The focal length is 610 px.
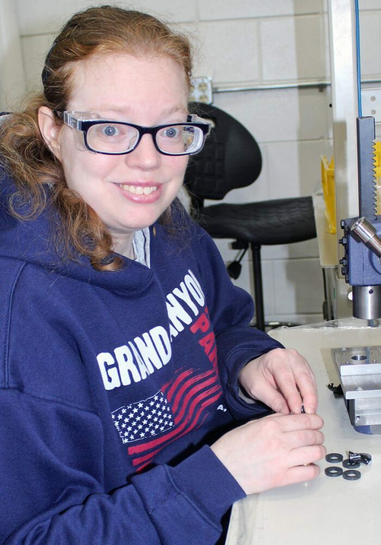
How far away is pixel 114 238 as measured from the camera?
95 cm

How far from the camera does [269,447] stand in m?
0.74

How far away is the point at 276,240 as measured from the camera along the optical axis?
2.36 meters

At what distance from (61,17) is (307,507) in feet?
8.96

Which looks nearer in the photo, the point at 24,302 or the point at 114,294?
the point at 24,302

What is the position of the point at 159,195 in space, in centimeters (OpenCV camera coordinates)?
(-5, -12, 92)

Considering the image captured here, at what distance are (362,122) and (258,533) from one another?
0.48m

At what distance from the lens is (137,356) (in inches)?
34.0

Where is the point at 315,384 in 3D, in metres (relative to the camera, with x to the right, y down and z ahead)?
(0.20, 0.18, 0.95)

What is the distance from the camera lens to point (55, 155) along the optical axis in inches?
36.7

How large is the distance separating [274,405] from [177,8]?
2.35 m

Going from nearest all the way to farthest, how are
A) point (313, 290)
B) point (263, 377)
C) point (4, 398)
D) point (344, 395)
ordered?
1. point (4, 398)
2. point (344, 395)
3. point (263, 377)
4. point (313, 290)

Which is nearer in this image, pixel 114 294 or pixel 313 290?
pixel 114 294

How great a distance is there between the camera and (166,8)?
280 centimetres

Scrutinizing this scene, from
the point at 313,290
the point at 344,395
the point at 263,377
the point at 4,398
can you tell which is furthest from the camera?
the point at 313,290

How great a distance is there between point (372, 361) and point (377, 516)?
0.24 meters

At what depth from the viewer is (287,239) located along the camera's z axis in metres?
2.36

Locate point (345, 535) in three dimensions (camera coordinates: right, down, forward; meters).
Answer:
(0.16, 0.27, 0.62)

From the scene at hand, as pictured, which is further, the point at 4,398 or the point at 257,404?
the point at 257,404

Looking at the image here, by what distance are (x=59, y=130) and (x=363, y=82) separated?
7.37ft

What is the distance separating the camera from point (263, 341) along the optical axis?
1094mm

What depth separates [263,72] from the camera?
285 centimetres

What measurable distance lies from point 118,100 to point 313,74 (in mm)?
2229
